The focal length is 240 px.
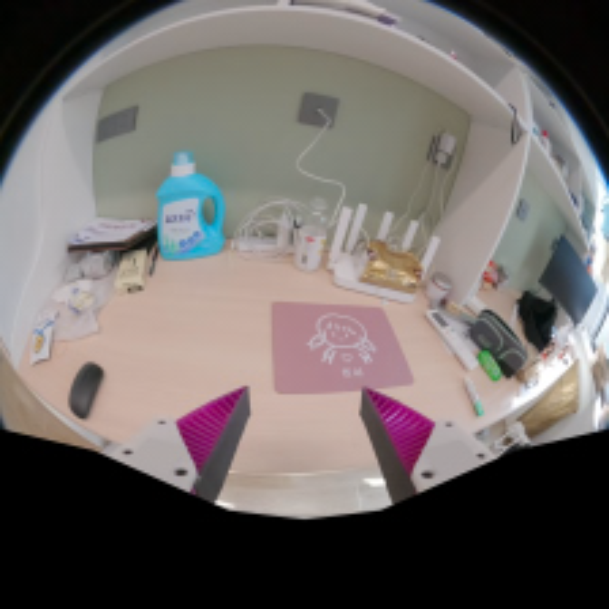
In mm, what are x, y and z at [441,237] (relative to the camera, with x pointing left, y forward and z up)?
(-443, 658, 213)

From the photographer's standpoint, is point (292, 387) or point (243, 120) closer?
point (292, 387)

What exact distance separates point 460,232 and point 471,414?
0.503m

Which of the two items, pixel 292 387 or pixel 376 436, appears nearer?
pixel 376 436

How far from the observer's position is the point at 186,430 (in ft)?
0.296

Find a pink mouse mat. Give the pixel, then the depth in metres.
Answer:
(343, 343), 0.447 metres

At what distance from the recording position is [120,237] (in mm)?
438

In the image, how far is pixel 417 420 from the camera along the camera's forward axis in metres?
0.103

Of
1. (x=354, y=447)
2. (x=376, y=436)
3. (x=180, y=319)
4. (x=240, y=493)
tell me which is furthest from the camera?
(x=240, y=493)

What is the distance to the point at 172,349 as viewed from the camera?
36.1cm

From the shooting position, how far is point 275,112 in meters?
0.441

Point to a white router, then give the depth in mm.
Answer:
[376, 286], 565 mm

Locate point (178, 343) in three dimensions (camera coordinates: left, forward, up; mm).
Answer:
(223, 373, -71)

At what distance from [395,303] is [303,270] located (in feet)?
0.824

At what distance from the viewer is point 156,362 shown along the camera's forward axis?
0.334m

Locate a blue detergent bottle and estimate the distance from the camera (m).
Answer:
[186, 210], 0.474 m

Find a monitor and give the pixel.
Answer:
(566, 281)

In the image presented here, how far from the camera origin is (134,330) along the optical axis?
1.203ft

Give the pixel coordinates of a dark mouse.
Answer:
(85, 387)

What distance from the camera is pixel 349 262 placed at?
62.1cm

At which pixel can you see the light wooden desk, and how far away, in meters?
(191, 341), 0.384 meters

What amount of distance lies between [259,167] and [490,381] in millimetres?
805

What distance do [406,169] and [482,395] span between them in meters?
0.626
